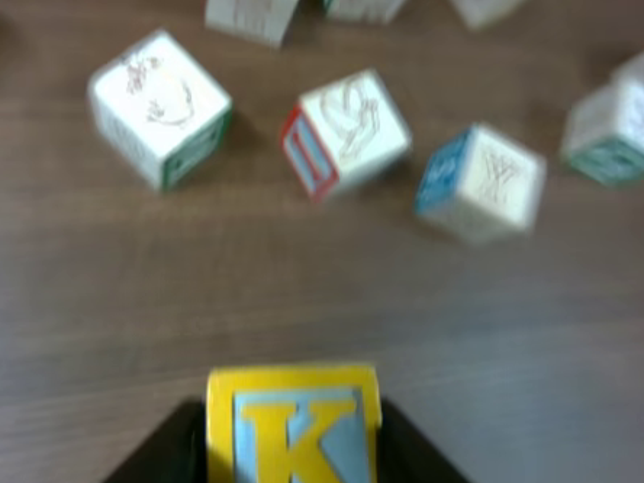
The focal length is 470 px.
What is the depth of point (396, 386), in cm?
17.2
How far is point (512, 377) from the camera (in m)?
0.19
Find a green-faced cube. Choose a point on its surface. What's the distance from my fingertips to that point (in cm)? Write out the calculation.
Where the fingertips would meet: pixel (289, 422), depth: about 9.5 cm
Green-faced cube: pixel (622, 137), depth: about 19.2 cm
Forward = object depth - fingertip depth = 19.2 - 9.5 = 9.7 cm
Right of the fingertips: about 13.6 cm
Down from the fingertips: about -8.3 cm
Straight-line distance = sqrt(forward^2 + right^2 + down^2) = sqrt(9.7^2 + 13.6^2 + (-8.3)^2) = 18.7 cm
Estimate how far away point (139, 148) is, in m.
0.14
